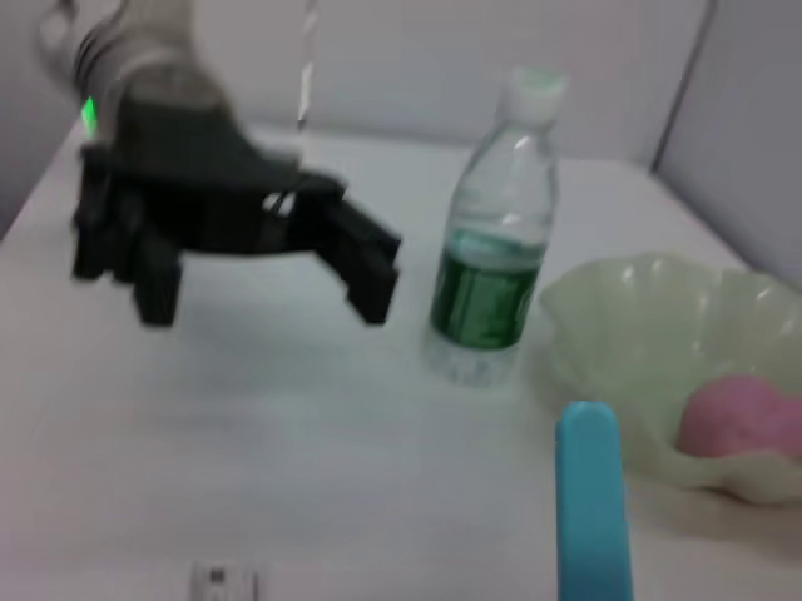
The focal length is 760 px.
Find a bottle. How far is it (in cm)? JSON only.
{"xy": [505, 197], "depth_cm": 40.7}
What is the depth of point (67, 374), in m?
0.418
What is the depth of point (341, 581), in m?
0.328
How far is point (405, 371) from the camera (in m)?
0.464
